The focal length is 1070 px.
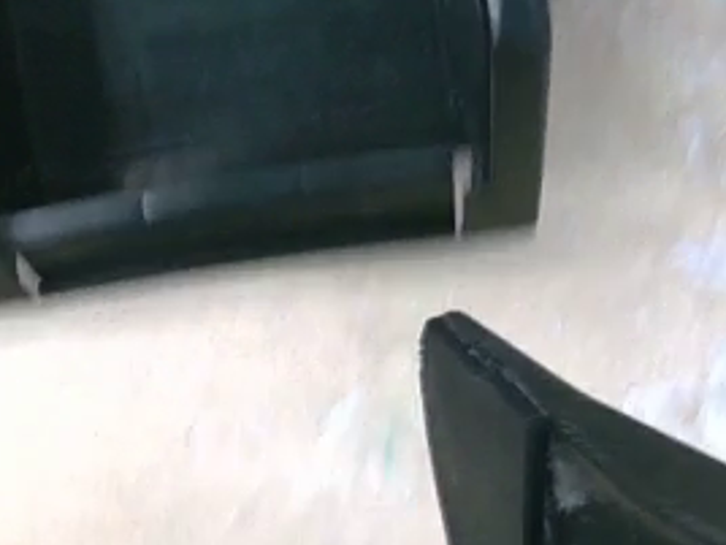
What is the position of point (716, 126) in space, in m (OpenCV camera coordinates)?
(0.077, -0.032, 0.245)

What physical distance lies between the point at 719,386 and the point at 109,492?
5.83 inches

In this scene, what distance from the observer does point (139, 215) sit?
203 mm

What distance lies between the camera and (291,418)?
262mm

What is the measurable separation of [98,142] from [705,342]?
147mm

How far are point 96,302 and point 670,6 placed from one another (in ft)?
0.485

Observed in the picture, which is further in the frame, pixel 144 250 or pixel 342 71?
pixel 342 71

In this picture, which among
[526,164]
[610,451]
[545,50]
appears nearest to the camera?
[610,451]

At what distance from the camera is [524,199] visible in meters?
0.205

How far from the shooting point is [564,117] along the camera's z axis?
24.5 centimetres

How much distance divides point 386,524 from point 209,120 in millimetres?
108

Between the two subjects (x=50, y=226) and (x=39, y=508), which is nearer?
(x=50, y=226)

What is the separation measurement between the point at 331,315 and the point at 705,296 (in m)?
0.084

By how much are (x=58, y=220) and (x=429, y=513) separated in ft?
0.394

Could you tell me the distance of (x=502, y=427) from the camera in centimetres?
11.5

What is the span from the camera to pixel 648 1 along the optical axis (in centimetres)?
23.9

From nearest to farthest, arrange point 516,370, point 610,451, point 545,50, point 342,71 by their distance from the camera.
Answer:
point 610,451, point 516,370, point 545,50, point 342,71

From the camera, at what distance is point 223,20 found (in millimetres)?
240

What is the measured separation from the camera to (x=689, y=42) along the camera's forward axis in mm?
241

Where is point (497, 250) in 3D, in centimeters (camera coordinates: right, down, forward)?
(3.0, -0.5, 25.2)

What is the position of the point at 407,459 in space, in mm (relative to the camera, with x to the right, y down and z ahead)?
(10, 45, 263)

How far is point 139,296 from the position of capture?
0.256 meters

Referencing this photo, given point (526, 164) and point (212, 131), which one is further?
point (212, 131)
